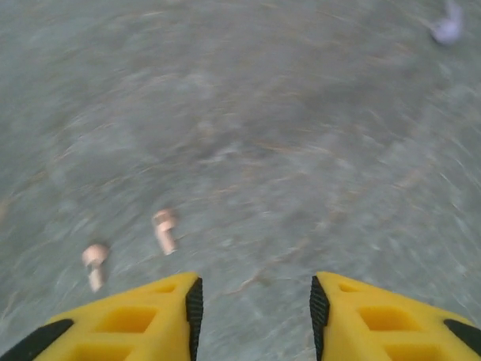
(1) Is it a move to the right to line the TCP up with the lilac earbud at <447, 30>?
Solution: yes
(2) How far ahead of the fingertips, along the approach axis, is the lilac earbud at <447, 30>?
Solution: Looking down the gripper's axis, the fingertips are behind the lilac earbud at <447, 30> by 193 mm.
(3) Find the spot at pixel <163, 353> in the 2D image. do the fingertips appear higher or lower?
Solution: The fingertips are higher in the 2D image.
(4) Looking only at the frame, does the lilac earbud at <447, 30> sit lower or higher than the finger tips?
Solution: The lilac earbud at <447, 30> is higher in the frame.
